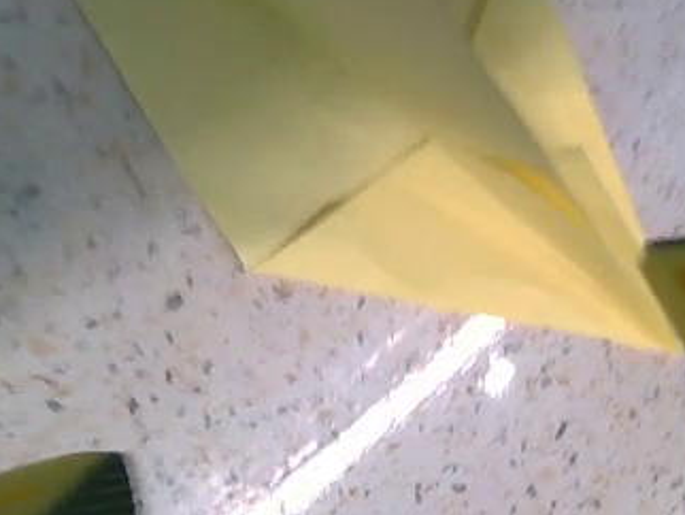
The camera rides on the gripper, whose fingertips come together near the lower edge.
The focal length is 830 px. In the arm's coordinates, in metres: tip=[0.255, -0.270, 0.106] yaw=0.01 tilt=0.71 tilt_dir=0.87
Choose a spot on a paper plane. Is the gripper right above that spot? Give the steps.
Paper plane: pixel (362, 90)
Spot straight below the gripper: (194, 368)
Gap right in the image ≈ 0.039 m
Gap up in the image ≈ 0.064 m
Image right, in the arm's axes = (cos(yaw), sin(yaw)) = (cos(0.01), sin(0.01)) = (1.000, 0.010)
Image up, in the arm's axes = (-sin(yaw), cos(yaw)) = (-0.010, 1.000)
Move = gap right × image right + gap up × image up = 0.039 × (1.000, 0.010) + 0.064 × (-0.010, 1.000) = (0.038, 0.064) m
Goal = tip + move = (0.255, -0.270) + (0.038, 0.064) = (0.293, -0.206) m
Length of the move = √(0.038² + 0.064²) = 0.074 m
Lined up (within 0.02 m)? 0.074 ≥ 0.02, so no
